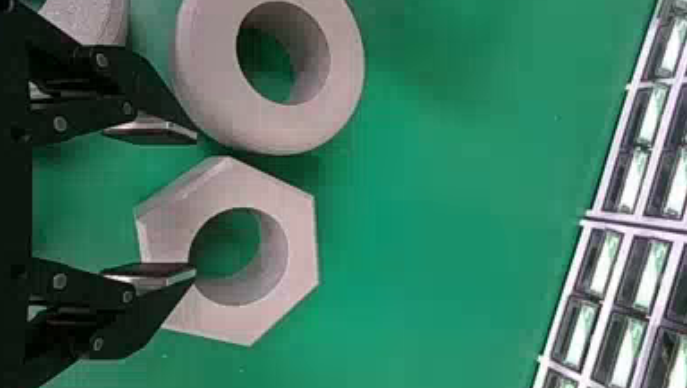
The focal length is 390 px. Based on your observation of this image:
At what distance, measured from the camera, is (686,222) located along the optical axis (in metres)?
0.352

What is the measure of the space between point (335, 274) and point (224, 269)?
0.264 feet

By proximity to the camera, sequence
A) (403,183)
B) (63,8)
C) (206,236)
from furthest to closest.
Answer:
(403,183) > (206,236) > (63,8)

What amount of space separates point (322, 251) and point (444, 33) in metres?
0.199

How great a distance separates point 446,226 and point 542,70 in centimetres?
18.9

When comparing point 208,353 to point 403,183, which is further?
point 403,183

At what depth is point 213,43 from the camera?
18.3 cm

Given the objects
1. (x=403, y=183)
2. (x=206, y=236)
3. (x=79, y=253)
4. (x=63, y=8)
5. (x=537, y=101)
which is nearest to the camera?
(x=63, y=8)

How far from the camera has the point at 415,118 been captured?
0.306m

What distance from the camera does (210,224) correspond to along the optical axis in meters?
0.237

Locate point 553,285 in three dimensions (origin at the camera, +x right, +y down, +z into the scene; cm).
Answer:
(23.4, 10.1, 41.7)

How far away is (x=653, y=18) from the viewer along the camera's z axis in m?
0.448

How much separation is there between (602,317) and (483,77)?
0.269m

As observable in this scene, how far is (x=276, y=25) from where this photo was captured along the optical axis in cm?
22.6

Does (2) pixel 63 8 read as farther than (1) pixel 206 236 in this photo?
No

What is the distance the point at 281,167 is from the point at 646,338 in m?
0.363

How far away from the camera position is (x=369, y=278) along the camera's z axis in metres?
0.299

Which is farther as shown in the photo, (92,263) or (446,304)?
(446,304)

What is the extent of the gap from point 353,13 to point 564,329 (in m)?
0.380

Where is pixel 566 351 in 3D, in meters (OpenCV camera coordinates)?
(0.235, 0.166, 0.393)

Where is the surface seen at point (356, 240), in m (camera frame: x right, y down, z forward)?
(0.010, 0.035, 0.290)

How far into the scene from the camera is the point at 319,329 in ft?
0.925

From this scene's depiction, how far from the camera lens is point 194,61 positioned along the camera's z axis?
0.180 m
